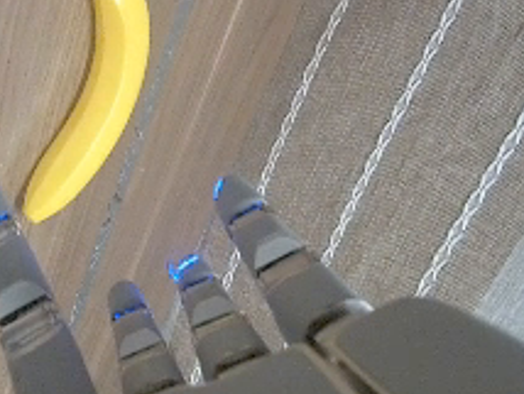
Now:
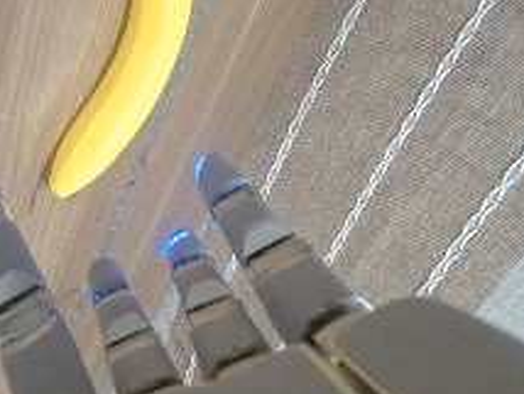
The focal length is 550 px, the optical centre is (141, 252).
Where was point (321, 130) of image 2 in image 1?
[292, 175]
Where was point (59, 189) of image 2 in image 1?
[32, 215]
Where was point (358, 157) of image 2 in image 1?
[328, 198]
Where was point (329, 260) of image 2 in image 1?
hidden
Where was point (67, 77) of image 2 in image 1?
[37, 108]
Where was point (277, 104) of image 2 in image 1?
[249, 153]
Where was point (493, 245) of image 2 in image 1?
[462, 274]
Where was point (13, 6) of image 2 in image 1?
out of view
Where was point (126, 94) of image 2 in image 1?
[92, 124]
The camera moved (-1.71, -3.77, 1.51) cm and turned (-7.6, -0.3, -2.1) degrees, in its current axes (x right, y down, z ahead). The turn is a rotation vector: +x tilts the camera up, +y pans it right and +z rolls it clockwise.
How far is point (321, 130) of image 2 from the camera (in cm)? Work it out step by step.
Same point in image 1: (292, 175)
Lens distortion: small, but non-square pixels can throw off triangulation
Depth by eye ~ 63.1 cm
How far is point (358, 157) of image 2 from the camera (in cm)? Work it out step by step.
Same point in image 1: (328, 198)
Lens distortion: small, but non-square pixels can throw off triangulation
Depth by eye ~ 61.7 cm
